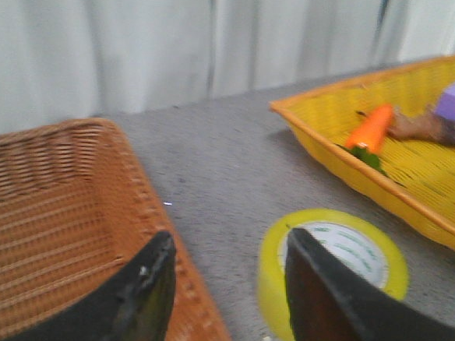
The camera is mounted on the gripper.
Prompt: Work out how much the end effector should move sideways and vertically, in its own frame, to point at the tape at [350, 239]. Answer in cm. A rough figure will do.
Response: 11cm right; 10cm down

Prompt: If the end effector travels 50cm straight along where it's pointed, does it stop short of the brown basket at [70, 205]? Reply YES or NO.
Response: NO

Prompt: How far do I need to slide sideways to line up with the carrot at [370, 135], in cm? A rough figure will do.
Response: 17cm right

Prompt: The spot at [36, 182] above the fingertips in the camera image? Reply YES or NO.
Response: YES

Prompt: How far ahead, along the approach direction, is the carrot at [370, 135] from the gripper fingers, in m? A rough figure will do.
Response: Around 0.34m

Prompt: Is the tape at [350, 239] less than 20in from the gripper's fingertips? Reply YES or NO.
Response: YES

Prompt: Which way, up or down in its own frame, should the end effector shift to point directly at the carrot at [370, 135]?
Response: Down

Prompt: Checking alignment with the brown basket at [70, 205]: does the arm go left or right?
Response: Left

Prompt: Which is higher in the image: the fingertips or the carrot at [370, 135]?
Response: The carrot at [370, 135]

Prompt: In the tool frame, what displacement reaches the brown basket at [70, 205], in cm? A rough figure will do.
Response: 16cm left; 10cm down; 25cm forward

